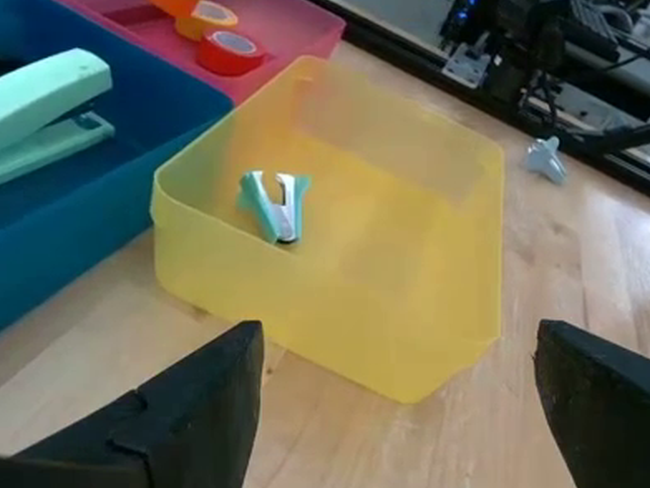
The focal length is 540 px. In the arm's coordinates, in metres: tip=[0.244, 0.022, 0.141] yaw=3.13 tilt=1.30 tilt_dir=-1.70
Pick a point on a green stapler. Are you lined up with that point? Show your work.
Green stapler: pixel (9, 113)
Spot straight below the gripper: below the image
Error right in the image ≈ -0.166 m
Error up in the image ≈ 0.199 m
Image right, in the arm's axes = (cos(yaw), sin(yaw)) = (cos(3.13), sin(3.13)) = (-1.000, 0.012)
Image up, in the arm's axes = (-sin(yaw), cos(yaw)) = (-0.012, -1.000)
Move = error right × image right + error up × image up = -0.166 × (-1.000, 0.012) + 0.199 × (-0.012, -1.000) = (0.164, -0.201) m
New position = tip + move = (0.244, 0.022) + (0.164, -0.201) = (0.408, -0.179) m
Distance to move = √(0.164² + (-0.201)²) = 0.259 m
Lined up (within 0.02 m)? 0.259 ≥ 0.02, so no
